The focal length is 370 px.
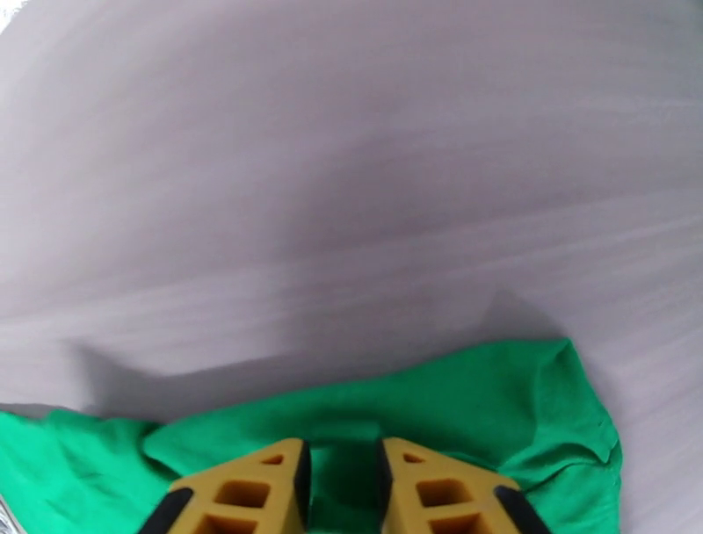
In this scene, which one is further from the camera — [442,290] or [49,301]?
[49,301]

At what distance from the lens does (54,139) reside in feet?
0.331

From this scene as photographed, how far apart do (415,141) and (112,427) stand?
137 mm

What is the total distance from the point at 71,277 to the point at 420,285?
0.410 feet

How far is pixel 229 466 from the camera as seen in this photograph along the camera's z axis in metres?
0.070

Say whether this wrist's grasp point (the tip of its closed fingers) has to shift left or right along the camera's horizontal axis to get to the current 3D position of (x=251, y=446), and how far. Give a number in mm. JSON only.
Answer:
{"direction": "left", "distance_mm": 30}

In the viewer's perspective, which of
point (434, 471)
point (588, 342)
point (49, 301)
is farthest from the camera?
point (49, 301)

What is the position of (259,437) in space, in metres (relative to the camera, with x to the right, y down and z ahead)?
(-0.026, 0.047, 0.094)

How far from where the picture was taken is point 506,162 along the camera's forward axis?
0.085 m

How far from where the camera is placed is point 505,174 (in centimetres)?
8.5

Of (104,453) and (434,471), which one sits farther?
(104,453)

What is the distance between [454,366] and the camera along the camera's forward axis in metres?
0.093

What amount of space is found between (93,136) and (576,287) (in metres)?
0.162

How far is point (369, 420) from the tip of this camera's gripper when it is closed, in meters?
0.010

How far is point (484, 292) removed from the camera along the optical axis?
0.300 ft

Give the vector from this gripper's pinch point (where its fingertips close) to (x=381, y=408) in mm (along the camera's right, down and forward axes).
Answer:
(6, -13, 2)

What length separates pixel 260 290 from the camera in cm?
9.9

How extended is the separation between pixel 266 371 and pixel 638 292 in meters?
0.116

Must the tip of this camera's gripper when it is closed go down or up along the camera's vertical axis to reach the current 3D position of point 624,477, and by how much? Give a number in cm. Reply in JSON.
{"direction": "down", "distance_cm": 3.5}

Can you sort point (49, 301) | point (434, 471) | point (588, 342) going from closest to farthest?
point (434, 471), point (588, 342), point (49, 301)

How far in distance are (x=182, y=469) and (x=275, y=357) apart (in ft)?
0.168

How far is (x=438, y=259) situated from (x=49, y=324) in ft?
0.514

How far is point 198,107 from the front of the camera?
0.302 ft

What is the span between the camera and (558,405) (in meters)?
0.086

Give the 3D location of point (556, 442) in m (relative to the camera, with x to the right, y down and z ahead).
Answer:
(0.062, 0.051, 0.088)

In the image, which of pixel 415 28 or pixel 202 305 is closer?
pixel 415 28

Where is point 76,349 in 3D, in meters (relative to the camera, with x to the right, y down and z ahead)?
(-0.112, 0.032, 0.115)
